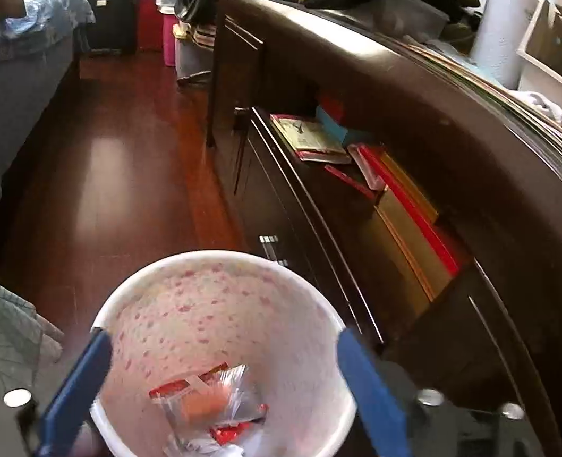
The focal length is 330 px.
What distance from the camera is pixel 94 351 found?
8.5cm

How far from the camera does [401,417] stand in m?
0.069

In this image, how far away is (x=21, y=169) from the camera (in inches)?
35.36

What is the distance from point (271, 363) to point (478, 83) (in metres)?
0.417

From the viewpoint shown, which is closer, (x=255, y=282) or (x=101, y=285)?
(x=255, y=282)

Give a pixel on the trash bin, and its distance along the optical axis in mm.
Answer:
(222, 302), 342 mm

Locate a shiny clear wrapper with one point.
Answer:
(212,400)

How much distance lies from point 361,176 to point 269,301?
0.374 metres

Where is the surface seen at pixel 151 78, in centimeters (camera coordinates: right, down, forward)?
(-75.7, -93.3, 173.1)

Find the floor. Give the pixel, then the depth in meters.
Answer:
(116, 175), 1.026 meters

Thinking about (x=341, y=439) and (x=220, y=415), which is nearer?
(x=341, y=439)

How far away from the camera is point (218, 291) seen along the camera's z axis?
0.327 metres

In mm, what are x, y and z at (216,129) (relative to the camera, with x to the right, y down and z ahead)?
(-216, -345, 1083)

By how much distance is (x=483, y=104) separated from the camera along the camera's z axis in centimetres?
21.0

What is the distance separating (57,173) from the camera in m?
0.955

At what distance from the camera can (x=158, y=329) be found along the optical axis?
1.051 ft

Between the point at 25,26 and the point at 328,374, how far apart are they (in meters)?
1.086

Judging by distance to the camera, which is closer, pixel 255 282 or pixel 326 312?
pixel 326 312

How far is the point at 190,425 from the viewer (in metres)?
0.365

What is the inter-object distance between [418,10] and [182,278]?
0.510 meters
